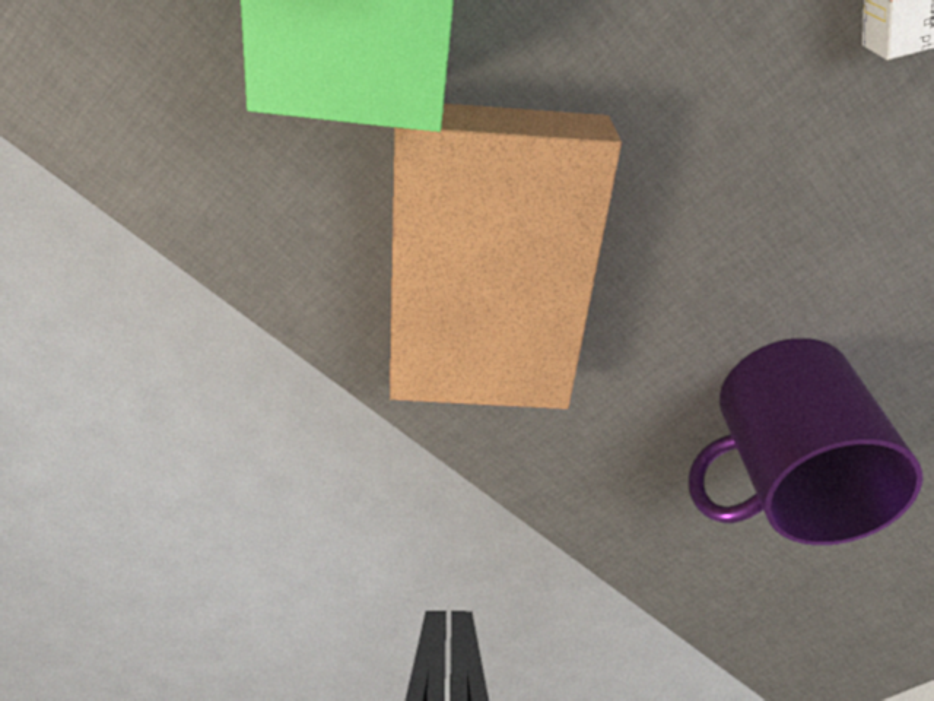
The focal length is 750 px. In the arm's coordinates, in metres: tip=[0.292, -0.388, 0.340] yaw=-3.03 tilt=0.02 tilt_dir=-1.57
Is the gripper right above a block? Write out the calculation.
Block: at (348, 60)
Where the gripper would land: (457, 82)
Offset right in the image ~ -0.042 m
Offset up in the image ~ 0.028 m
Image right, in the arm's axes = (cos(yaw), sin(yaw)) = (cos(-3.03), sin(-3.03)) = (-0.994, -0.111)
Image up, in the arm's axes = (-sin(yaw), cos(yaw)) = (0.111, -0.994)
Move = offset right * image right + offset up * image up = -0.042 * (-0.994, -0.111) + 0.028 * (0.111, -0.994) = (0.045, -0.023) m
Target = tip + move = (0.292, -0.388) + (0.045, -0.023) = (0.337, -0.411) m
Distance to move = sqrt(0.045**2 + (-0.023)**2) = 0.051 m
Lined up (within 0.02 m)? 0.051 >= 0.02, so no
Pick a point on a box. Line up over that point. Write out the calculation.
Box: at (496, 253)
Where the gripper would land: (457, 82)
Offset right in the image ~ 0.021 m
Offset up in the image ~ -0.072 m
Image right, in the arm's axes = (cos(yaw), sin(yaw)) = (cos(-3.03), sin(-3.03)) = (-0.994, -0.111)
Image up, in the arm's axes = (-sin(yaw), cos(yaw)) = (0.111, -0.994)
Move = offset right * image right + offset up * image up = 0.021 * (-0.994, -0.111) + (-0.072) * (0.111, -0.994) = (-0.029, 0.069) m
Target = tip + move = (0.292, -0.388) + (-0.029, 0.069) = (0.263, -0.319) m
Distance to move = sqrt((-0.029)**2 + 0.069**2) = 0.075 m
Lined up before moving (within 0.02 m)? 0.075 >= 0.02, so no
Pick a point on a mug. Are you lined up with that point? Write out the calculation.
Mug: at (797, 422)
Where the gripper would land: (457, 82)
Offset right in the image ~ 0.185 m
Offset up in the image ~ -0.154 m
Image right, in the arm's axes = (cos(yaw), sin(yaw)) = (cos(-3.03), sin(-3.03)) = (-0.994, -0.111)
Image up, in the arm's axes = (-sin(yaw), cos(yaw)) = (0.111, -0.994)
Move = offset right * image right + offset up * image up = 0.185 * (-0.994, -0.111) + (-0.154) * (0.111, -0.994) = (-0.201, 0.133) m
Target = tip + move = (0.292, -0.388) + (-0.201, 0.133) = (0.091, -0.255) m
Distance to move = sqrt((-0.201)**2 + 0.133**2) = 0.241 m
Lined up (within 0.02 m)? 0.241 >= 0.02, so no
